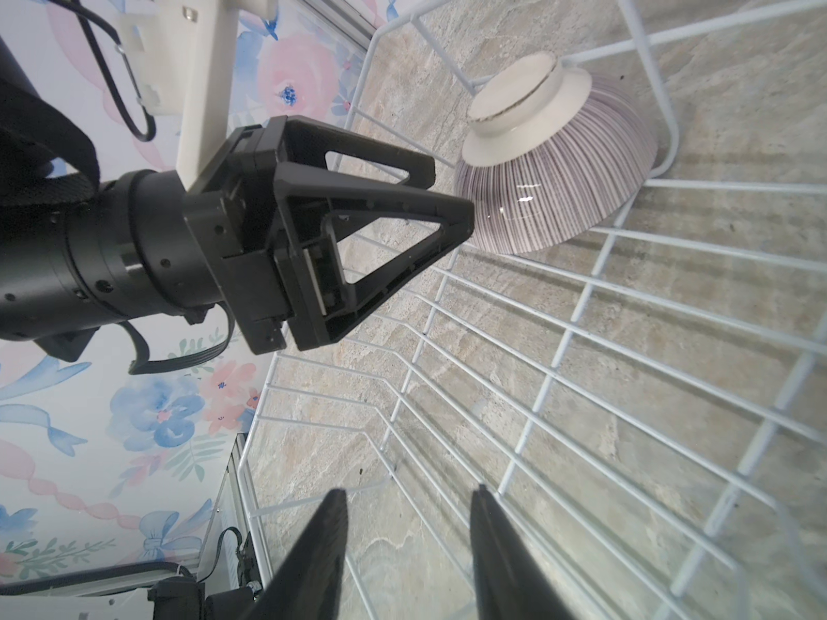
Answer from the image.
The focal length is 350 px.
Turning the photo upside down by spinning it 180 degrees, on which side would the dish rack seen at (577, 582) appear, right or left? left
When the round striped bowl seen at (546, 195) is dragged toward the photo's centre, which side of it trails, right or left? right
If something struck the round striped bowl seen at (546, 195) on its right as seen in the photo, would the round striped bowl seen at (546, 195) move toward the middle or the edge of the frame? the middle
